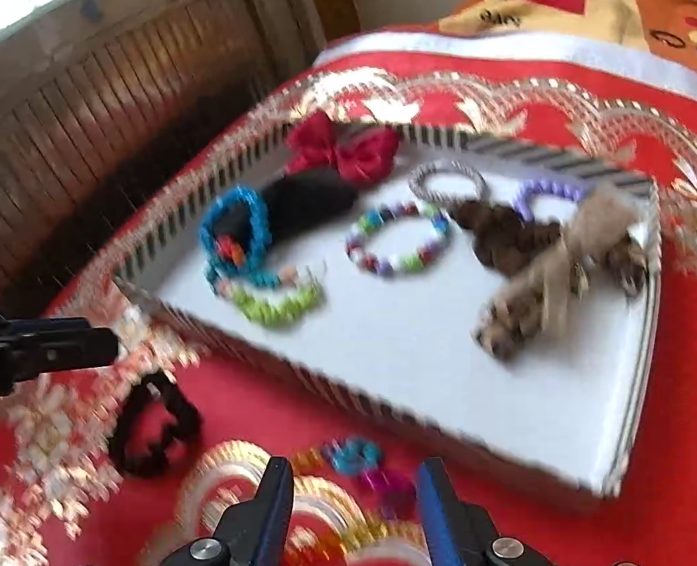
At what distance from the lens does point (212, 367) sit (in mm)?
236

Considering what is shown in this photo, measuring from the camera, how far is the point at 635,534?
0.12 metres

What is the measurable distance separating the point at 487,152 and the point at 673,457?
0.796 feet

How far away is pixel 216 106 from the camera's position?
2.045 feet

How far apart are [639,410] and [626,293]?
99 millimetres

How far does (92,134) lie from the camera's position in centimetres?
45.7

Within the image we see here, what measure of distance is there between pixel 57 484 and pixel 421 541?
0.23 meters

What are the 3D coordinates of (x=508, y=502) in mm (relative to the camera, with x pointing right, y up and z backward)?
(68, -89, -146)

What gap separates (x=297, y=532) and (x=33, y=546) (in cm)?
19.4

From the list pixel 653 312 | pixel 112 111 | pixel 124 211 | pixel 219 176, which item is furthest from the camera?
pixel 124 211

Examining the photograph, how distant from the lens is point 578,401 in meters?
0.17

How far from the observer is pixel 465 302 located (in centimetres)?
22.5

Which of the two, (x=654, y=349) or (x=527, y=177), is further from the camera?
(x=527, y=177)

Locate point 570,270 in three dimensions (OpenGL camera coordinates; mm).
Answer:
(117, 11, -199)

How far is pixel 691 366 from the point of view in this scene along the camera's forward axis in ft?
0.54

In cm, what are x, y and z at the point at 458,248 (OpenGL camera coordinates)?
(6.9, 2.4, -25.6)

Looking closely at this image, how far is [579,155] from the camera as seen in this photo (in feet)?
0.83

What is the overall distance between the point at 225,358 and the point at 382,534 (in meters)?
0.14

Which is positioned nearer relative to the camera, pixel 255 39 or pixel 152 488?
pixel 152 488

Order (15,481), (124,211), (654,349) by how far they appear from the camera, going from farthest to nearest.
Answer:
1. (124,211)
2. (15,481)
3. (654,349)

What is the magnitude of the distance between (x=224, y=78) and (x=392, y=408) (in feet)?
2.15

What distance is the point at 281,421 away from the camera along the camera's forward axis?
0.657ft

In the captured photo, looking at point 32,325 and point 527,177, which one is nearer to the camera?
point 32,325
